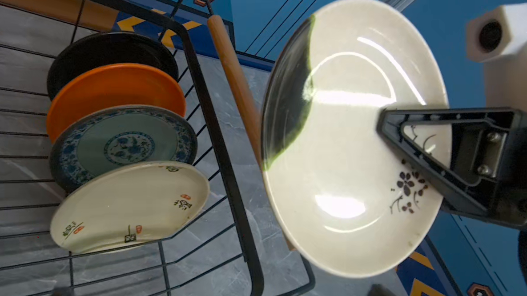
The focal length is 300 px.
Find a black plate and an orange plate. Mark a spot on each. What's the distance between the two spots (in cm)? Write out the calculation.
Black plate: pixel (100, 50), depth ≈ 31.1 cm
Orange plate: pixel (114, 85), depth ≈ 30.2 cm
Difference across the image ≈ 4.0 cm
Depth difference = 31.1 - 30.2 = 0.9 cm
Straight-line distance = √(difference across the image² + depth difference²) = √(4.0² + 0.9²) = 4.1 cm
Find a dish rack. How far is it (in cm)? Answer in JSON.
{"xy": [177, 272], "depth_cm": 37.6}
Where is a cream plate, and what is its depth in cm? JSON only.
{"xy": [355, 205], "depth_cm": 18.9}
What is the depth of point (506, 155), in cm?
18.2
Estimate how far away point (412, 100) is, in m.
0.203
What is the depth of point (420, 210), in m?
0.196
